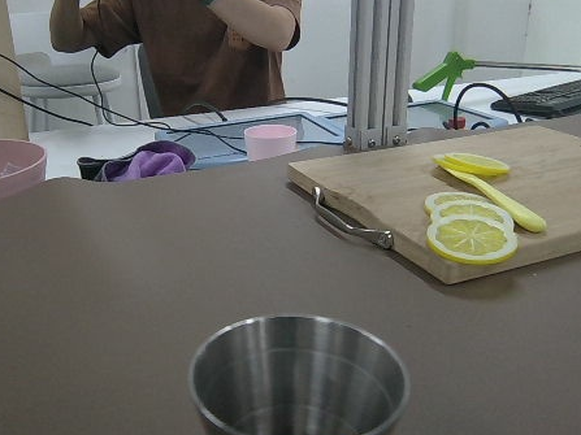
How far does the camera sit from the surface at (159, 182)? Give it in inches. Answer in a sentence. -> The z-distance from the camera to the surface at (159, 182) is 23.7 in.
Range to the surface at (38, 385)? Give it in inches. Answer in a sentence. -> From the viewpoint of this photo, the surface at (38, 385) is 12.2 in away.
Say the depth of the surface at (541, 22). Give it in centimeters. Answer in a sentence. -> Measured from the camera, the surface at (541, 22) is 241.1 cm away.
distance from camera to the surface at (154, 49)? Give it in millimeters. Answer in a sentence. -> The surface at (154, 49) has a depth from the camera of 1518 mm.
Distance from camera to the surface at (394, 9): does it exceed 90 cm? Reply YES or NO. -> NO
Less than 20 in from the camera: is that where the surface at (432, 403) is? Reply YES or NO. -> YES
